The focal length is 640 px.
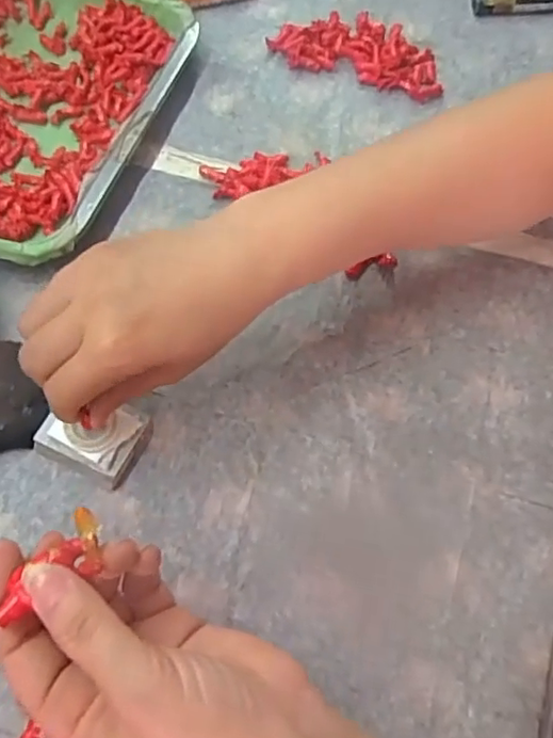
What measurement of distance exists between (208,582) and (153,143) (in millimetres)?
283

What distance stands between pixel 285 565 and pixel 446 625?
7.9 centimetres

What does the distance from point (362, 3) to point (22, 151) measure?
0.277 metres

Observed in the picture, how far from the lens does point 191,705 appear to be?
8.02 inches

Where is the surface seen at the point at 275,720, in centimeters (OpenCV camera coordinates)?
(-0.2, 11.5, 21.2)

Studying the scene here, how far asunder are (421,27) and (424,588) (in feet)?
1.276

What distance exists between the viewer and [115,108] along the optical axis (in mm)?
430

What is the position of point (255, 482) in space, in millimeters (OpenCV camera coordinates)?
(-13, 59, 334)

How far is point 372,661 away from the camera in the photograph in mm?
302

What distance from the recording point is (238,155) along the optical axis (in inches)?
16.88

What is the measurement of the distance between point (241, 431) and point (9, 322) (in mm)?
154

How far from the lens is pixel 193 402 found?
0.352m

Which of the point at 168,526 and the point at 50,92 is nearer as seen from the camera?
the point at 168,526

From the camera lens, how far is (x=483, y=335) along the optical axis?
37.3 cm

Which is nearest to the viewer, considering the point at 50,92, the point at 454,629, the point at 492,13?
the point at 454,629

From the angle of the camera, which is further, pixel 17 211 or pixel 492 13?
pixel 492 13

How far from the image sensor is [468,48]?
469 mm

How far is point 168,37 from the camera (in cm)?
44.9

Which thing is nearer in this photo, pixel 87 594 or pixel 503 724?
pixel 87 594

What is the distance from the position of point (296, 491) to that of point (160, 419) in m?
0.083

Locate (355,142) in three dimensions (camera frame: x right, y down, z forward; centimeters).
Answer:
(5.0, -15.0, 43.1)

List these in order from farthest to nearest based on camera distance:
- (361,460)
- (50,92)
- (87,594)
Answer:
1. (50,92)
2. (361,460)
3. (87,594)

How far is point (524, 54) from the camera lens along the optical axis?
0.467 m
